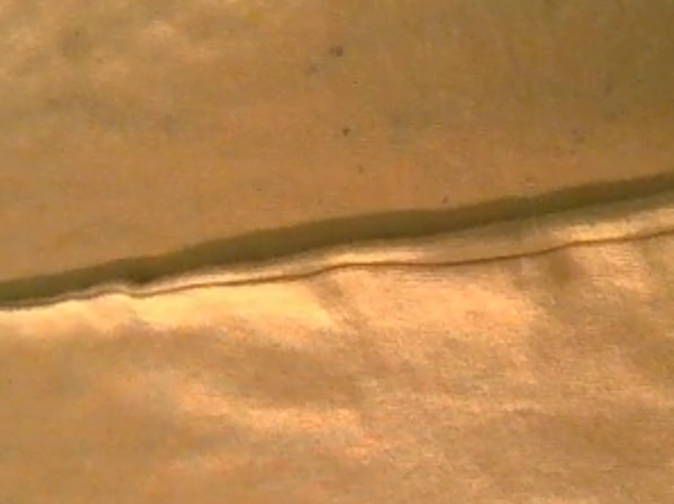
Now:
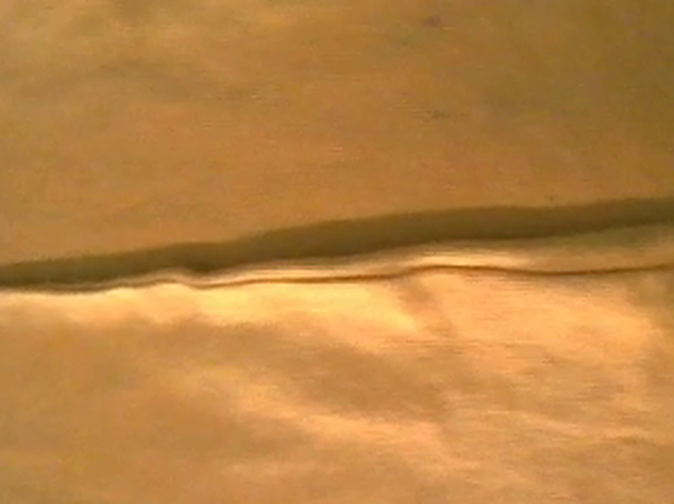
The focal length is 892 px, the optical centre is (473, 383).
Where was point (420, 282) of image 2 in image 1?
[334, 279]
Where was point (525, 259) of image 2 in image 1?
[422, 253]
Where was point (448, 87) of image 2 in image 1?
[351, 107]
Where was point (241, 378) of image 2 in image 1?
[180, 378]
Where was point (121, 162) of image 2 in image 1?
[67, 186]
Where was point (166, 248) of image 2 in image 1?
[109, 263]
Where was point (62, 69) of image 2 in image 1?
[12, 104]
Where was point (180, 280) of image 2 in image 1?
[121, 290]
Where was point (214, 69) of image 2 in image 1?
[148, 99]
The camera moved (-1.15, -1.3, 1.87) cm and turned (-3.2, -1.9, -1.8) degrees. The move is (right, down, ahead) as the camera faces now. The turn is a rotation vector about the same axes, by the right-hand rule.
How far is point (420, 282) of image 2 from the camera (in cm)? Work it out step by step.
Same point in image 1: (334, 279)
Lens distortion: small
With the camera's turn undone = (334, 279) rotated by (3.2, 1.9, 1.8) degrees = (367, 225)
Parallax in y = 225 - 282 = -57 px
Pixels from centre = 225 - 383 = -158 px
Depth = (focal length * move down - pixels from centre * move ahead) / parallax = (892 * (-1.3) - (-158) * 1.87) / (-57) = (-1159.6 - (-295.46)) / (-57) = -864.14 / (-57) = 15.2 cm
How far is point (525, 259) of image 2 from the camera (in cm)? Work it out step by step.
Same point in image 1: (422, 253)
Lens distortion: small
With the camera's turn undone = (422, 253) rotated by (3.2, 1.9, 1.8) degrees = (456, 201)
Parallax in x = 456 - 525 = -69 px
Pixels from centre = 456 - 473 = -17 px
Depth = (focal length * move right - pixels from centre * move ahead) / parallax = (892 * (-1.15) - (-17) * 1.87) / (-69) = (-1025.8 - (-31.79)) / (-69) = -994.01 / (-69) = 14.4 cm
